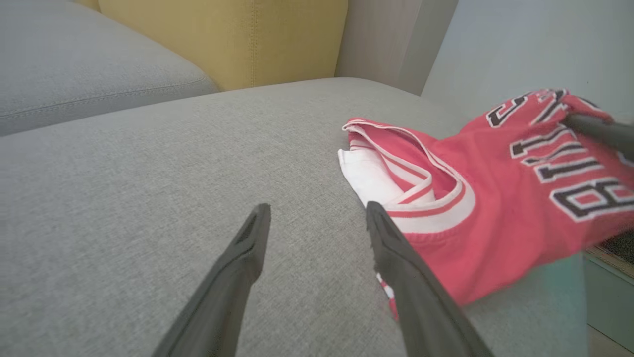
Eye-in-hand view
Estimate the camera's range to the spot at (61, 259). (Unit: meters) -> 0.119m
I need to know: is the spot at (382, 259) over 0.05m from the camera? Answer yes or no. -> yes
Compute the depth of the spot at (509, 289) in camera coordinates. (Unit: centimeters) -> 17.4cm
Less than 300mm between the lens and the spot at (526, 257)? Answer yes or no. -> yes
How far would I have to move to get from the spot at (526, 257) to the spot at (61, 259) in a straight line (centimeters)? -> 26.0cm
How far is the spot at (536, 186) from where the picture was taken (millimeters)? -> 166mm
